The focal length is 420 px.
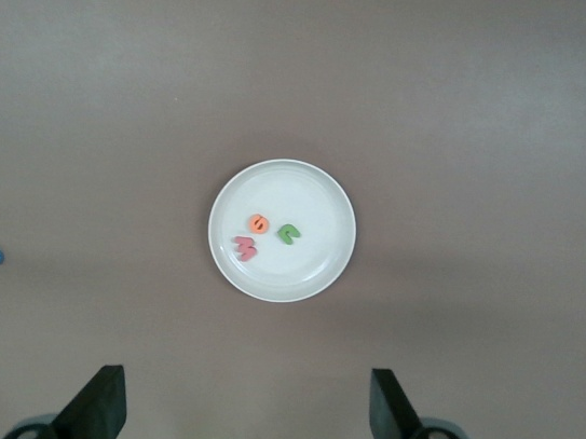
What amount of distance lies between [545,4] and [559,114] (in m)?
0.143

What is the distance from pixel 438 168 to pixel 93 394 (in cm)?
54.4

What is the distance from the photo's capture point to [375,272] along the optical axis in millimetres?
607

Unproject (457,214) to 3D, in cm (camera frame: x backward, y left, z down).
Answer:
(-59.8, -23.2, -0.7)

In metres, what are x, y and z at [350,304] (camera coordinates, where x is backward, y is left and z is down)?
(-0.615, -0.083, 0.125)

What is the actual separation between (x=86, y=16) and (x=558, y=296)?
2.506 ft

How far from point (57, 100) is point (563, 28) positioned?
0.670 meters

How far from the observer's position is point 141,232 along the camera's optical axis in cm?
57.6

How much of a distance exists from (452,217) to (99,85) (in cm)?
51.1

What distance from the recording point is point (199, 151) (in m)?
0.559

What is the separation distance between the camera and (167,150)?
556 mm

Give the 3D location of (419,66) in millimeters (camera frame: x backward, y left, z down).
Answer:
(-556, -166, -202)

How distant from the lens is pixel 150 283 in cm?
59.0

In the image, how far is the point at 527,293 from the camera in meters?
0.628

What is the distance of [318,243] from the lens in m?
0.590

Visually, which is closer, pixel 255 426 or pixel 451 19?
pixel 451 19

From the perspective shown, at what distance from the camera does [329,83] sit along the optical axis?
0.553m

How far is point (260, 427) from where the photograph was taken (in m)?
0.646

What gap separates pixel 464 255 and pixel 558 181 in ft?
0.541

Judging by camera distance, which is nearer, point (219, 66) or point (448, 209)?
point (219, 66)

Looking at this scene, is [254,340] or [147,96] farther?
[254,340]
